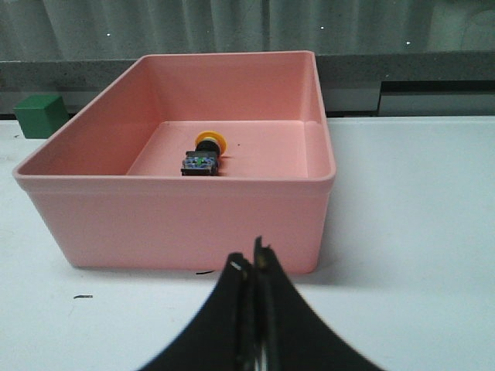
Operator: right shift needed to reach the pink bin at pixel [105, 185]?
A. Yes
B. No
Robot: B. No
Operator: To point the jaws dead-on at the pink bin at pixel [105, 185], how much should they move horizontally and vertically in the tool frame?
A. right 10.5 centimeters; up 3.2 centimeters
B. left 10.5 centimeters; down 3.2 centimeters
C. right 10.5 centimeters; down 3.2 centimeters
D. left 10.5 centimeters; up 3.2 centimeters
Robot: B. left 10.5 centimeters; down 3.2 centimeters
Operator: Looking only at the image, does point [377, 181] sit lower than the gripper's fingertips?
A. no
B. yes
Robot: A. no
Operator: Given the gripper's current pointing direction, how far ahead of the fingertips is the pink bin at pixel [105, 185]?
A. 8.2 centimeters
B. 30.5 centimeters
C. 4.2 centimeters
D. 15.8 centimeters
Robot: D. 15.8 centimeters
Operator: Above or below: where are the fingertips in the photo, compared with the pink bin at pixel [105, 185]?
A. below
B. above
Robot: A. below
